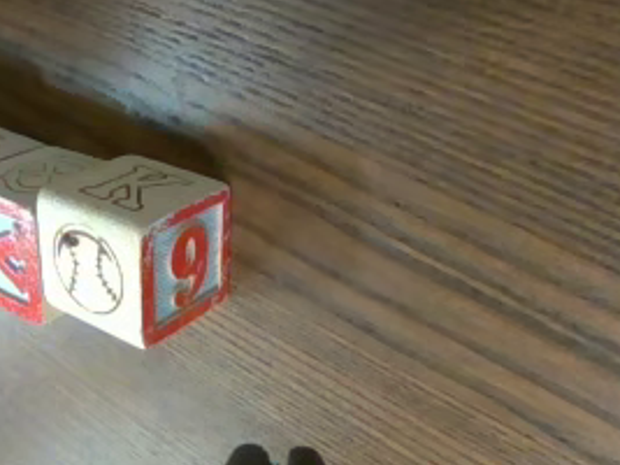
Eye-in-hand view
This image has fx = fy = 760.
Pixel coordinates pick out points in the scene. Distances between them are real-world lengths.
Prompt: So how far is the spot at 45,315 from the spot at 26,287? Use a full sentence.
Response: The spot at 45,315 and the spot at 26,287 are 0.008 m apart.

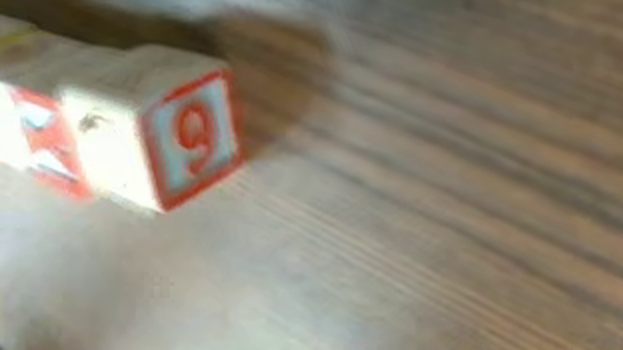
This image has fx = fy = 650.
Prompt: So how far is the spot at 408,41 from the spot at 80,223? Use a full sentence.
Response: The spot at 408,41 and the spot at 80,223 are 0.189 m apart.

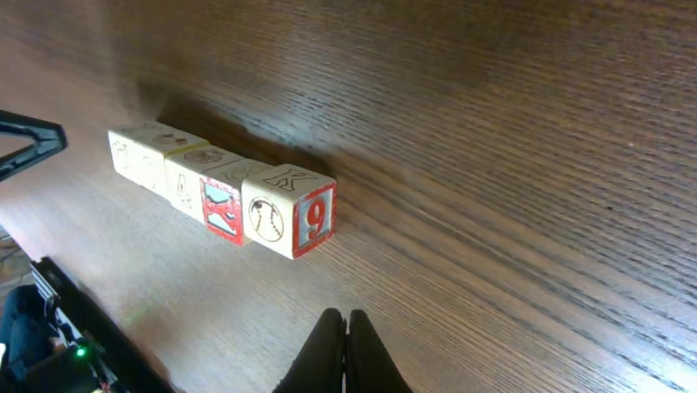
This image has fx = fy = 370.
Prompt: So how far is the spot at 450,104 from the spot at 469,172? Use a full sentence.
Response: The spot at 450,104 and the spot at 469,172 are 0.025 m apart.

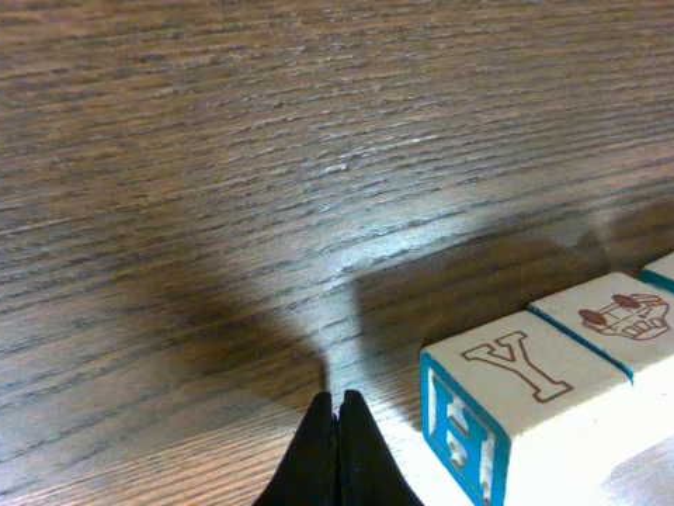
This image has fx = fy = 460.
Prompt: So how far is the spot at 97,215 from the spot at 431,405? Use a full sentence.
Response: The spot at 97,215 and the spot at 431,405 are 0.080 m apart.

